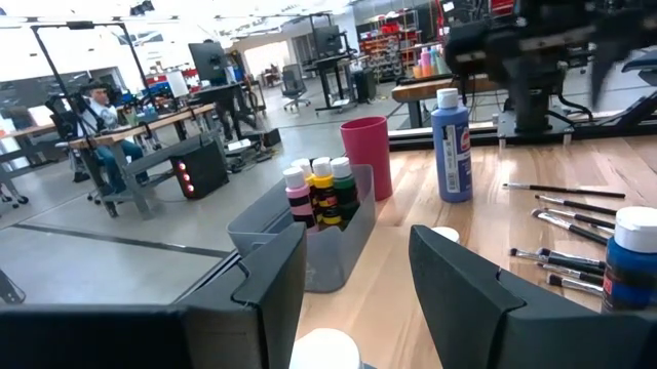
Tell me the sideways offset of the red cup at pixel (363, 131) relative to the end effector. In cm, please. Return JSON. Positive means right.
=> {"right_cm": 3.9}
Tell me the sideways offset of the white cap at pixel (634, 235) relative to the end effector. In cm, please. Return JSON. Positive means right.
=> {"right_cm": 17.9}
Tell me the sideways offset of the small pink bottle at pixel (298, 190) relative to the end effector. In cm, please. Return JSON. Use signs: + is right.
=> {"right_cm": -5.6}
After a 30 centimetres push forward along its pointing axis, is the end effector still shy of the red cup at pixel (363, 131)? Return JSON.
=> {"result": true}
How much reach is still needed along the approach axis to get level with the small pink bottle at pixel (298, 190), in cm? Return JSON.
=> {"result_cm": 32.9}
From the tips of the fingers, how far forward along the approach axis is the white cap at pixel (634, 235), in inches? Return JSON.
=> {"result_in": 3.4}
